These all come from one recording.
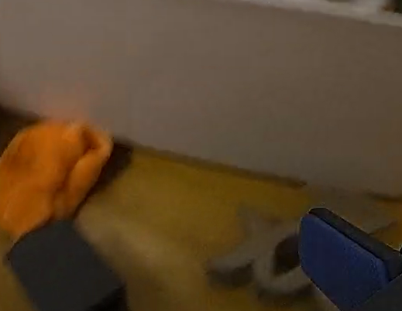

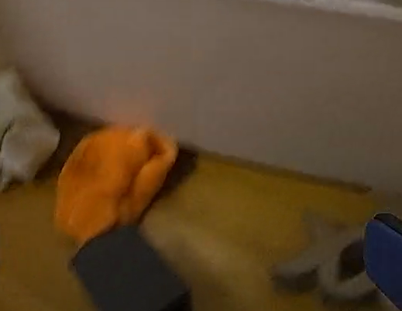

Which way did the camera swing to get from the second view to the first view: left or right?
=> right
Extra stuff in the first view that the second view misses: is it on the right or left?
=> right
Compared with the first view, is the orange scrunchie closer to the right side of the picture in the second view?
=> yes
